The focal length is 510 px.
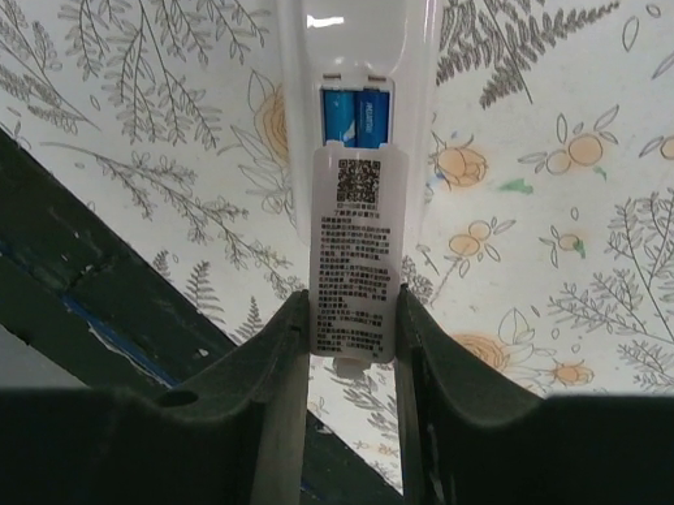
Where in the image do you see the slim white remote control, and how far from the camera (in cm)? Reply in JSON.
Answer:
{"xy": [357, 8], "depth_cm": 13.8}

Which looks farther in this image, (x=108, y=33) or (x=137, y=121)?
(x=137, y=121)

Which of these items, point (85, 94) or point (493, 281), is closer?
point (85, 94)

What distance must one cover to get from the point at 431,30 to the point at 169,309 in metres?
0.201

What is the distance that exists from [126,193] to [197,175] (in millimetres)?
36

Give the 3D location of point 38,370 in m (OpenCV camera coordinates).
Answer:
(-0.192, 0.076, 0.338)

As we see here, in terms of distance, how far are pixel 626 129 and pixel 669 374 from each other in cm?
14.6

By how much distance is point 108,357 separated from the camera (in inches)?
12.26

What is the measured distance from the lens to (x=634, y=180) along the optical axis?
0.181m

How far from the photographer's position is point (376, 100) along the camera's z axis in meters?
0.154

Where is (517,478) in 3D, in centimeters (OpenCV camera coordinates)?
(1.5, 1.9, 4.3)

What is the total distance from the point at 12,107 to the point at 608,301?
0.856ft

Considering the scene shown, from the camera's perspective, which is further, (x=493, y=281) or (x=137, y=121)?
(x=493, y=281)

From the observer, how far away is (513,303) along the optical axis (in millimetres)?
232

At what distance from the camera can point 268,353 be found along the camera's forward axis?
97 millimetres

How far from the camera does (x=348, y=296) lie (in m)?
0.134

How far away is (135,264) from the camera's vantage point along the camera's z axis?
0.843 feet

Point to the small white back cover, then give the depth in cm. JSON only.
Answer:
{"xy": [357, 231], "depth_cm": 12.9}

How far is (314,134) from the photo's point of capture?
0.166 meters
